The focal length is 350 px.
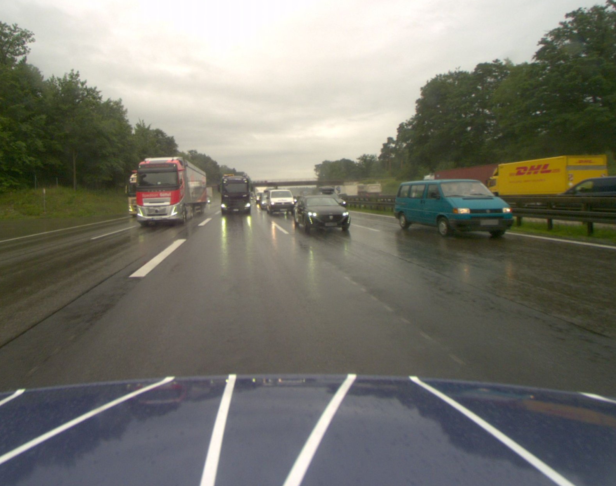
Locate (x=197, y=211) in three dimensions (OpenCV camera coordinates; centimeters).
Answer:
(-823, -223, 2473)

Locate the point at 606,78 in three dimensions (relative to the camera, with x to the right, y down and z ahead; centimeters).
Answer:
(3745, -2185, 5302)

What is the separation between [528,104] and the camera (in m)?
53.5

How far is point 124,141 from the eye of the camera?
45.7 metres

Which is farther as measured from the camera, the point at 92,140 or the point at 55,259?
the point at 92,140

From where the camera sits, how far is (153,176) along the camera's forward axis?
62.1 ft

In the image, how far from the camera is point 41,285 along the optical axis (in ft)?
20.8

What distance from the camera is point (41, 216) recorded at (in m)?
26.5

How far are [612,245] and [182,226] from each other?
1638 cm

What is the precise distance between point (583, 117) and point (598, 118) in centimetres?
585

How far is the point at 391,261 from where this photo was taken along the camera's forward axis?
897 cm

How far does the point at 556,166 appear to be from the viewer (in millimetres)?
27885

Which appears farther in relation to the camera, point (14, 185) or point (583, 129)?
point (583, 129)

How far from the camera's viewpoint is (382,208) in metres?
28.7

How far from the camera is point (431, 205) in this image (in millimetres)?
13009

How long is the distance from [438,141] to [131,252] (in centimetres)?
8188

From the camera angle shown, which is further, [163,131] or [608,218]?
[163,131]

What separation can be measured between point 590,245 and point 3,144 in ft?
127

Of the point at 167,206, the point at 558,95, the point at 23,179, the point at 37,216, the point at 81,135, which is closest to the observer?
the point at 167,206

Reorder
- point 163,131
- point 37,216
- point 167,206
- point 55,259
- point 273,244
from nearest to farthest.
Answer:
point 55,259, point 273,244, point 167,206, point 37,216, point 163,131

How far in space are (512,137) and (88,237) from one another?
76.9 m

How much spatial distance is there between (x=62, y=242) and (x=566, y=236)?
57.7 ft

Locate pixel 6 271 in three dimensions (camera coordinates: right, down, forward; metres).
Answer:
(-7.25, 0.77, 7.31)
